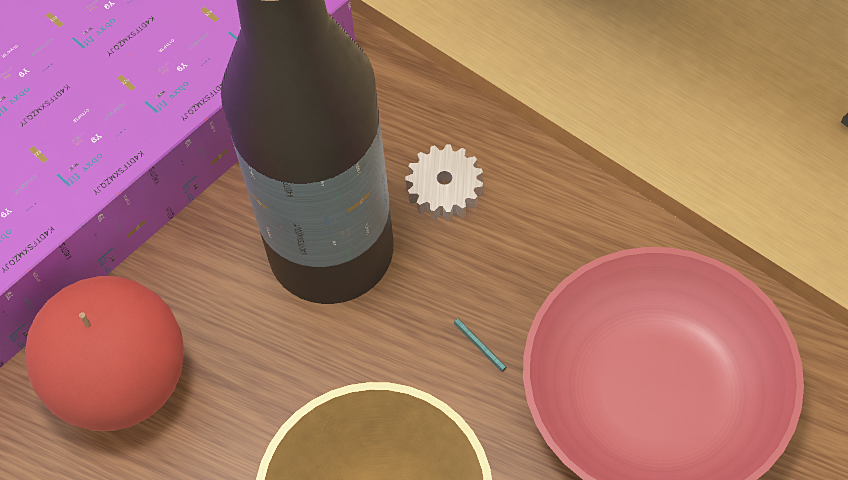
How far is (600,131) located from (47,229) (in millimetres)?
260

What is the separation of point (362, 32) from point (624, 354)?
0.22 metres

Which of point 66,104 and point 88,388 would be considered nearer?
point 88,388

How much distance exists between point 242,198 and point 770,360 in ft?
0.85

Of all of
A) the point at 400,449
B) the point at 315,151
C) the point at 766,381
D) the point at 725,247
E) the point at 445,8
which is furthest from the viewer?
the point at 445,8

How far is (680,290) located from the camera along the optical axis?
25.25 inches

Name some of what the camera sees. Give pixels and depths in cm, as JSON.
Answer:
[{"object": "gear", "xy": [447, 194], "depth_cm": 67.0}]

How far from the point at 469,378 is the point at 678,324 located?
0.10m

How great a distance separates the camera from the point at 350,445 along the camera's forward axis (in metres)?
0.57

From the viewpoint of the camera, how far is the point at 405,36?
0.71m

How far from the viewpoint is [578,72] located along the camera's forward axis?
693mm

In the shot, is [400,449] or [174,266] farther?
[174,266]

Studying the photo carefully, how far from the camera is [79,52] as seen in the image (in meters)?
0.66

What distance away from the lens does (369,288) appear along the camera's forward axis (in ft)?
2.16

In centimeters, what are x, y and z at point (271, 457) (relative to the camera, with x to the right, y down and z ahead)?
(-5.7, 8.1, 52.5)

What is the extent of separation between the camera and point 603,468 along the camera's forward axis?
604mm

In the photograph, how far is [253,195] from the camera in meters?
0.59

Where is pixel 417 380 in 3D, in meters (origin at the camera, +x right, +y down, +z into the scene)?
(-0.003, 0.063, 0.639)
